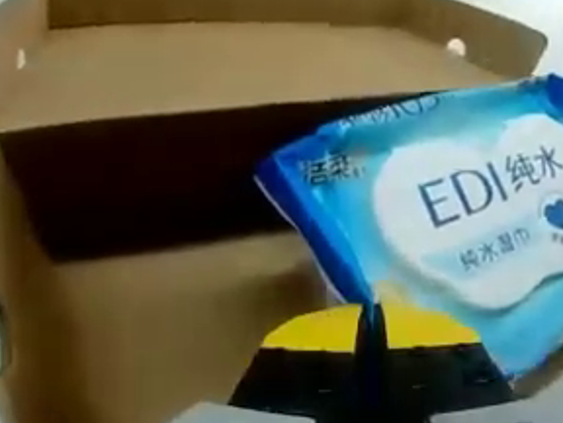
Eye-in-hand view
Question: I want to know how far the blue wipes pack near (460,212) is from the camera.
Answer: 14.1 centimetres from the camera.

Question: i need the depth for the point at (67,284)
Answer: That's 20.1 centimetres.

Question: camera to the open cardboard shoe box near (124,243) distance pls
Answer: Looks like 21.8 centimetres.

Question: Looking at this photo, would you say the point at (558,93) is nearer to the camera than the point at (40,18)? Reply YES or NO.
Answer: YES.

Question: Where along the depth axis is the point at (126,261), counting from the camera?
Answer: Roughly 21.5 centimetres.

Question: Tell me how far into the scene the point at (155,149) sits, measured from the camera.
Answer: It's roughly 17.4 centimetres from the lens.

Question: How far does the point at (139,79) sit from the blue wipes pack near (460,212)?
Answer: Around 15.1 centimetres, point to point.

